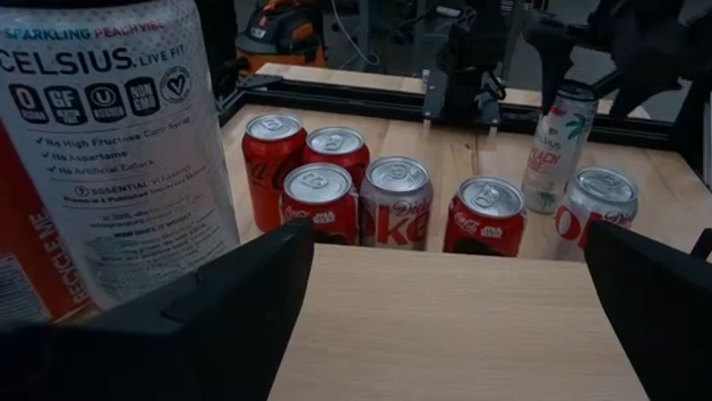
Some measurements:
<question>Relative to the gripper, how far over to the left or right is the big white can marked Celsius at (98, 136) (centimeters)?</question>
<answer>Left: 9.7 centimetres</answer>
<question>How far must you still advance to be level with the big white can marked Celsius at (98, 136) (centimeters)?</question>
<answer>1.5 centimetres</answer>
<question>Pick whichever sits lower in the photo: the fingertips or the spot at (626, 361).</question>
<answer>The spot at (626, 361)</answer>
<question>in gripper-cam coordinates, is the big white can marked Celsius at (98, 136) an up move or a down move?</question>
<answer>Up</answer>
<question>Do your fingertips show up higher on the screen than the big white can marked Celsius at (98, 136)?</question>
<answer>No</answer>
